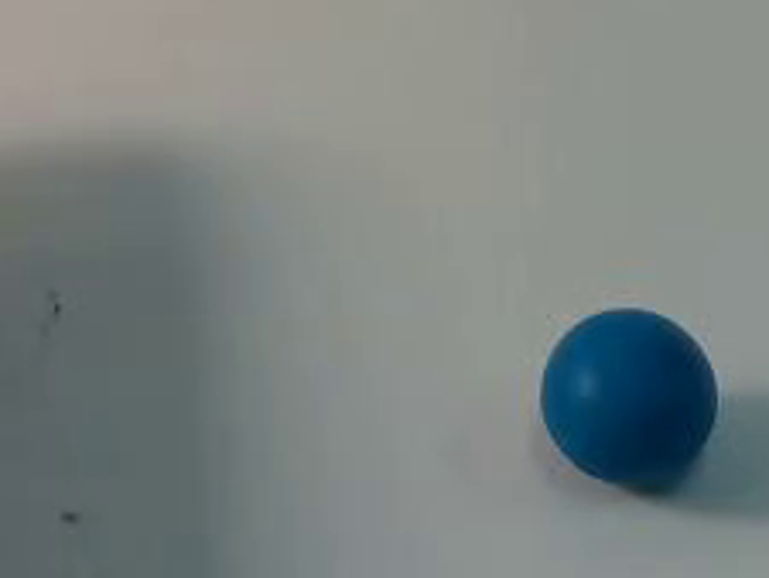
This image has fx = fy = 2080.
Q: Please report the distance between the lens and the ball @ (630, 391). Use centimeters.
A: 49.6 centimeters
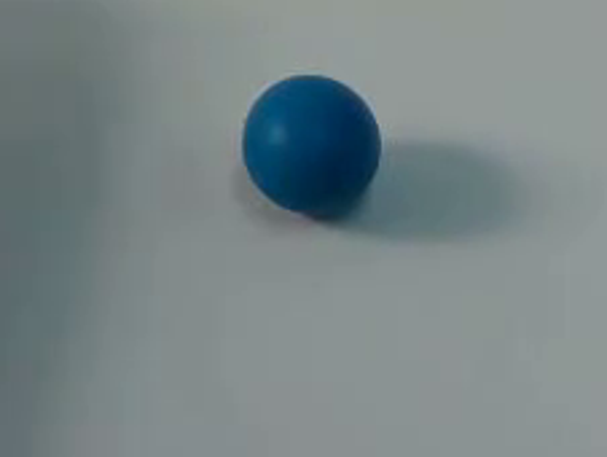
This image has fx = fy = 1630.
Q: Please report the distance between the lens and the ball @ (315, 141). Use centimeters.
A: 49.6 centimeters
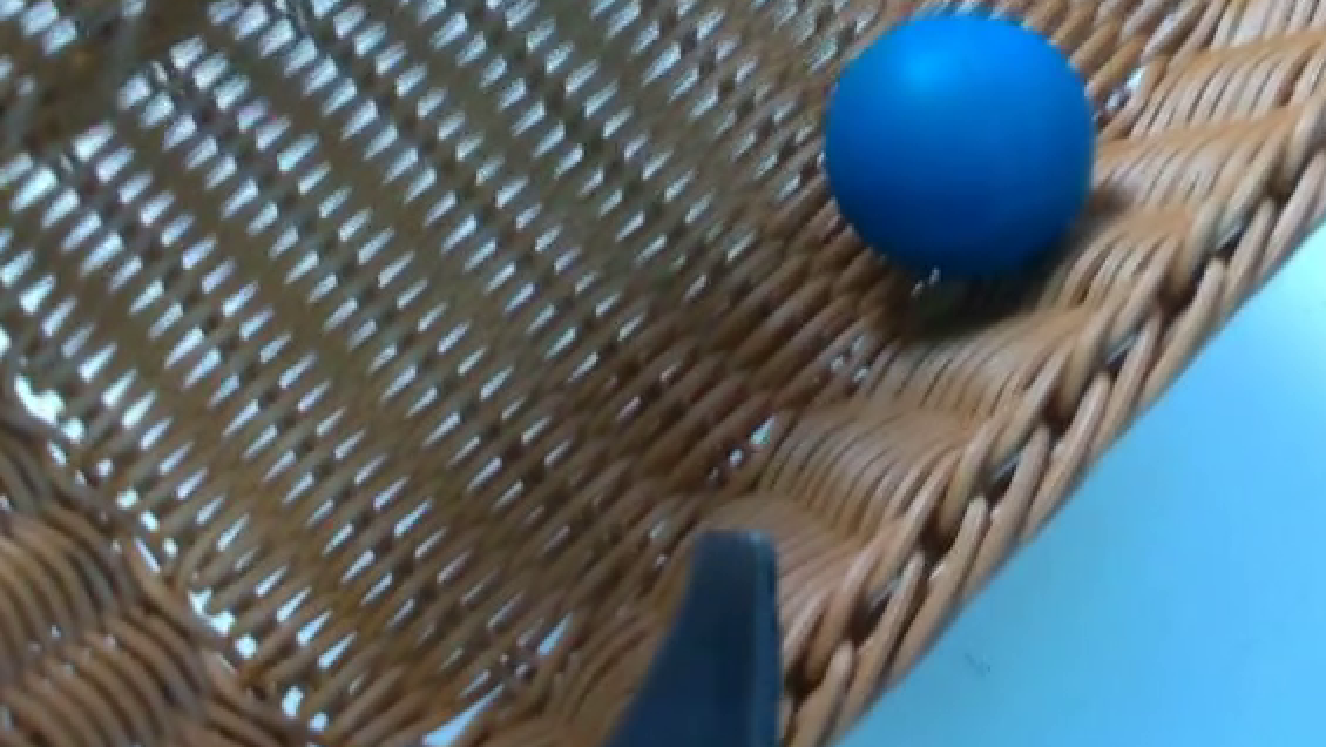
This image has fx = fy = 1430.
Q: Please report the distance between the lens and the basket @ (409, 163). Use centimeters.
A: 26.8 centimeters
